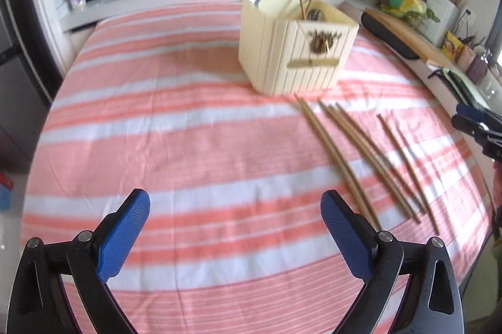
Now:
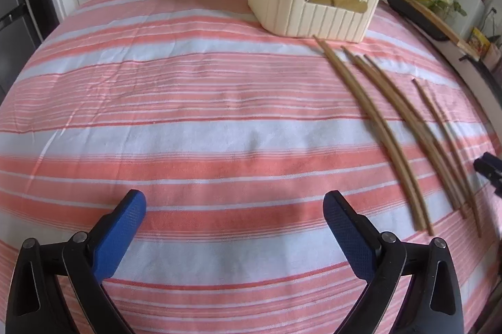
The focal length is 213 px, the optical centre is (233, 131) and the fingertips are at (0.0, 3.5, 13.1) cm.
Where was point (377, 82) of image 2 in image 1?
[344, 128]
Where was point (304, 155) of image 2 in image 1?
[290, 197]
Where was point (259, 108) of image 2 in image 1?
[259, 168]
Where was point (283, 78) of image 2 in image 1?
[273, 141]
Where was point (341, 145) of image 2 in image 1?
[314, 186]
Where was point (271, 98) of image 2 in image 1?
[266, 159]
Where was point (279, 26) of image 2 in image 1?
[267, 90]
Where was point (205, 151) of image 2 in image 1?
[229, 203]
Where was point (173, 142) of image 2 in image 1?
[207, 200]
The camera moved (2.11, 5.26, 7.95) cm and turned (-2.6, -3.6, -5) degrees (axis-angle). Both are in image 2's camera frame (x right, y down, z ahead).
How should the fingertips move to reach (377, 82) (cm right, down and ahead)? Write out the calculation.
Same point in image 1: (344, 128)
Lens distortion: too large to triangulate
Depth ≈ 19.4 cm
Right of the camera ≈ 16.0 cm
Down from the camera ≈ -5.6 cm
From the fingertips = (right, down, depth) - fingertips = (16.0, -5.6, 19.4) - (0.0, 3.5, 13.1) = (16.0, -9.1, 6.3) cm
Is that point where the fingertips would close? no
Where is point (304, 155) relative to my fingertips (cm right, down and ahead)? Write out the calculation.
Same point in image 1: (290, 197)
Lens distortion: too large to triangulate
Depth ≈ 14.0 cm
Right of the camera ≈ 4.9 cm
Down from the camera ≈ 1.6 cm
From the fingertips = (right, down, depth) - fingertips = (4.9, 1.6, 14.0) - (0.0, 3.5, 13.1) = (4.9, -1.9, 0.9) cm
Is that point where the fingertips would close? maybe
